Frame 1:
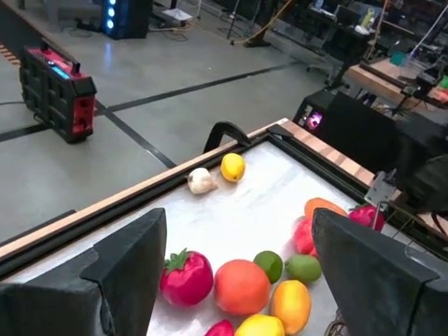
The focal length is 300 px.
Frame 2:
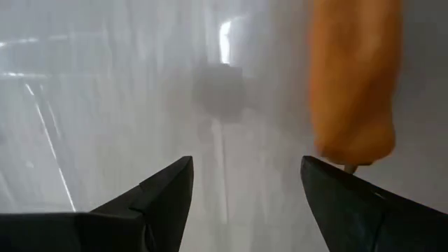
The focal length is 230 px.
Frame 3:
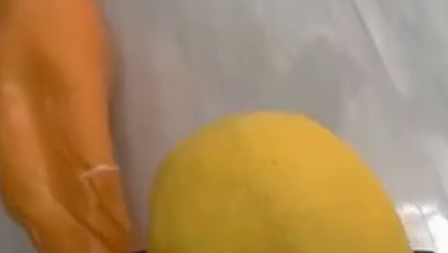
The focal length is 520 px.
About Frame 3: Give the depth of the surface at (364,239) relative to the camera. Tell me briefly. 0.09 m.
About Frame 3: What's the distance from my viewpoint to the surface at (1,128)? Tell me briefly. Maybe 0.13 m.
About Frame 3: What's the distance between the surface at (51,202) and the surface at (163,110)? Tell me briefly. About 0.05 m apart.
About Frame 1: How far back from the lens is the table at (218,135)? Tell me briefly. Somewhere near 0.76 m.
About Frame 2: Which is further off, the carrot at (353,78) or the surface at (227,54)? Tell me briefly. Looks like the surface at (227,54).
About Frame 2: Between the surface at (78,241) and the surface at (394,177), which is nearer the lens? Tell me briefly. Looks like the surface at (78,241).
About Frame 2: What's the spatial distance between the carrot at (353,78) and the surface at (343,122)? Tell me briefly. About 0.02 m apart.
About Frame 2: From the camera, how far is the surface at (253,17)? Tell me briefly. 0.12 m or so.
